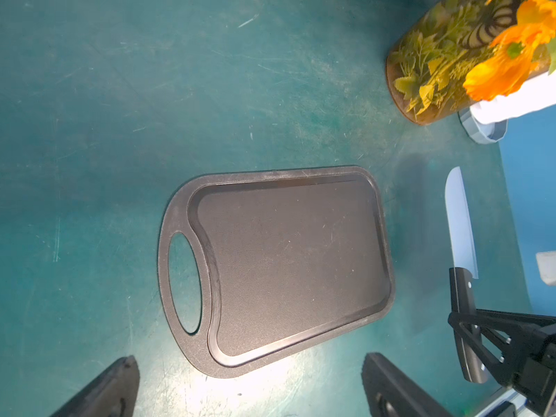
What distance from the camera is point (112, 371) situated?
72 mm

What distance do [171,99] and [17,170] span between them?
14.7cm

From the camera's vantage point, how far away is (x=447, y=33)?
348 millimetres

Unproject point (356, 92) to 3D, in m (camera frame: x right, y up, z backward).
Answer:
(0.114, 0.160, -0.373)

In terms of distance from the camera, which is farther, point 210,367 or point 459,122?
point 459,122

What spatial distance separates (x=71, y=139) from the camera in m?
0.20

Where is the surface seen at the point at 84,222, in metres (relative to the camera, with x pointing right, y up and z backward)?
(-0.175, -0.012, -0.193)

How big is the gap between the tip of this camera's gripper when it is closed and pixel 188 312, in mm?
161

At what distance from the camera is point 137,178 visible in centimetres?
21.8

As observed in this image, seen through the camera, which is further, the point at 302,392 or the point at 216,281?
the point at 302,392

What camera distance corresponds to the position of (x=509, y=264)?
50.9 centimetres

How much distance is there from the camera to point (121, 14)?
9.12 inches

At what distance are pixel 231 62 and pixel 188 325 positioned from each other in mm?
282

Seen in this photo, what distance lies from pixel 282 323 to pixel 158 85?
11.04 inches

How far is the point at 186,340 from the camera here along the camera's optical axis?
0.22 metres

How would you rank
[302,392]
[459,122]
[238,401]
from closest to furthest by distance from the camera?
[238,401] → [302,392] → [459,122]

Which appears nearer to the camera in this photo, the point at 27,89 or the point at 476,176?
the point at 27,89

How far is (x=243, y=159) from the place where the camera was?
0.27 meters

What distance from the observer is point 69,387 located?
172 mm

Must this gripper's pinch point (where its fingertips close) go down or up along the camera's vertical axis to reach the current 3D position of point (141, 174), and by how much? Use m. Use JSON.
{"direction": "up", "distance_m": 0.087}

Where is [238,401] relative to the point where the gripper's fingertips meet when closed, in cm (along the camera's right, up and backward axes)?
(-3.1, -13.7, -14.4)

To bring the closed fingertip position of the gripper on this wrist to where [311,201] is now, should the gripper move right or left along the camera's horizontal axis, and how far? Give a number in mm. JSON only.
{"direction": "right", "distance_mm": 52}

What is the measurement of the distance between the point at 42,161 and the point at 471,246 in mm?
497

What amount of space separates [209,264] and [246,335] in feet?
0.28

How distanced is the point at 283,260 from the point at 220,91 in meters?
0.20

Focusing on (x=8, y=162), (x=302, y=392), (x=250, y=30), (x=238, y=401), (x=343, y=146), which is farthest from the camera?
(x=343, y=146)

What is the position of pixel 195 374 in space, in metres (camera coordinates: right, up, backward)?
(-0.083, -0.156, -0.219)
